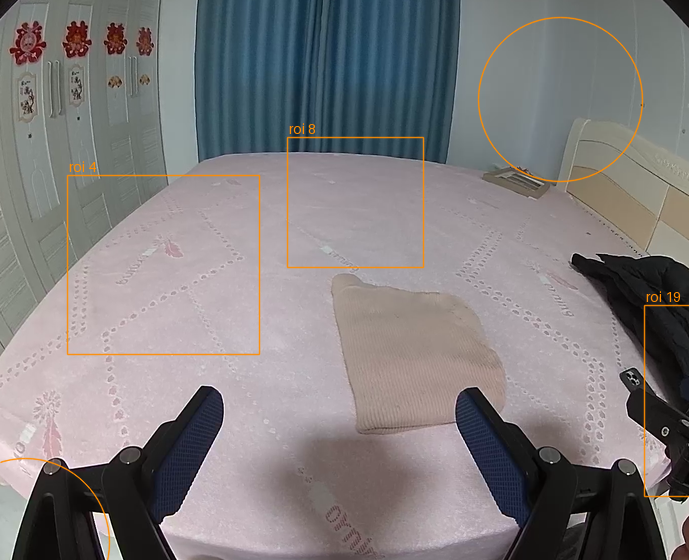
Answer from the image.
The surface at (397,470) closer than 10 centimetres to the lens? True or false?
False
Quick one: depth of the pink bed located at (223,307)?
About 50.8 centimetres.
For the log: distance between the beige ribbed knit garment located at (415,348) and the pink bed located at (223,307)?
~32.8 centimetres
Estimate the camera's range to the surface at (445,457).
Approximately 30.4 centimetres.
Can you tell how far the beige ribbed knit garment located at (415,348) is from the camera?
About 38.5 centimetres from the camera.
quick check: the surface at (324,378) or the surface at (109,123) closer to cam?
The surface at (324,378), by the look of it.
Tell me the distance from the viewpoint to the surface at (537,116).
Roughly 185.8 centimetres.
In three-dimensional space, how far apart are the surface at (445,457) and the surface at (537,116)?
259.3 centimetres or so.
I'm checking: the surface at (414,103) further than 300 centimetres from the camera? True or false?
False
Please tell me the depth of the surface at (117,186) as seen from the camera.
Depth: 154.1 centimetres.
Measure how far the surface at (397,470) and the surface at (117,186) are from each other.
The distance is about 212.7 centimetres.
